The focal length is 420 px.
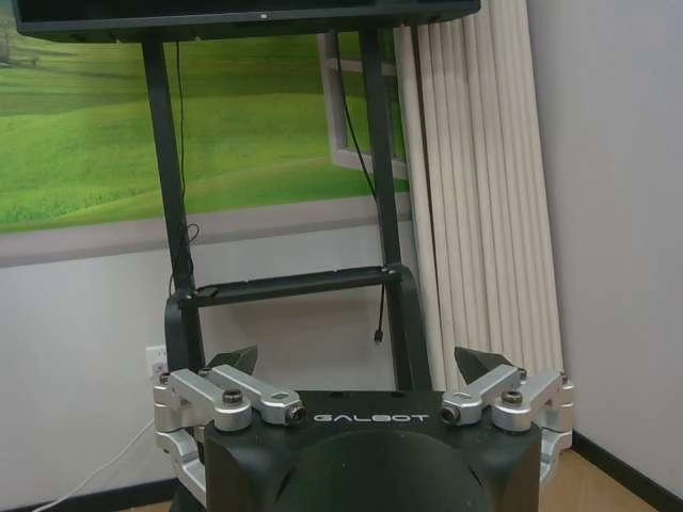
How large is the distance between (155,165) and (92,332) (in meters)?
0.473

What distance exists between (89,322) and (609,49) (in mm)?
1417

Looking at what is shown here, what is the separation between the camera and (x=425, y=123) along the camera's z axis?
3.502ft

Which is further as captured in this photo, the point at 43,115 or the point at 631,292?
the point at 43,115

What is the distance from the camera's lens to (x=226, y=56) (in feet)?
3.619

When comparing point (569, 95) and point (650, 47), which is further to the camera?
point (569, 95)

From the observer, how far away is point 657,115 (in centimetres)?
81.9

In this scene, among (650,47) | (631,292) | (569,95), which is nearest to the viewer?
(650,47)

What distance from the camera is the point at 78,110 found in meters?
1.056

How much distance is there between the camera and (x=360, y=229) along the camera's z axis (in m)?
1.195

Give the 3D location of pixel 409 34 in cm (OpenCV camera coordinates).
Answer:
(18.7, -58.2, 106.2)

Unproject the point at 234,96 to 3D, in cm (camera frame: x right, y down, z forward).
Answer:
(-27.4, -44.2, 111.4)

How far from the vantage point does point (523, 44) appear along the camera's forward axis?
1086 millimetres

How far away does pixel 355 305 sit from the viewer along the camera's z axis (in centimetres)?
120.9

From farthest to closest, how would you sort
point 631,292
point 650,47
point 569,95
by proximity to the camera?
point 569,95, point 631,292, point 650,47

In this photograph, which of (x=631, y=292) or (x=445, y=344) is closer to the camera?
(x=631, y=292)

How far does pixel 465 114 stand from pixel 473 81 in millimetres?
88

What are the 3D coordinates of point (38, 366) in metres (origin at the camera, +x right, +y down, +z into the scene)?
(-0.781, 0.277, 1.086)

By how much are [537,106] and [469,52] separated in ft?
0.810

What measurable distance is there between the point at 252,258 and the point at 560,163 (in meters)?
0.862

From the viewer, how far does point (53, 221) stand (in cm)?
106.6

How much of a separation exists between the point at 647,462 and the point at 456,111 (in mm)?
950

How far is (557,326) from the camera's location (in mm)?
1142
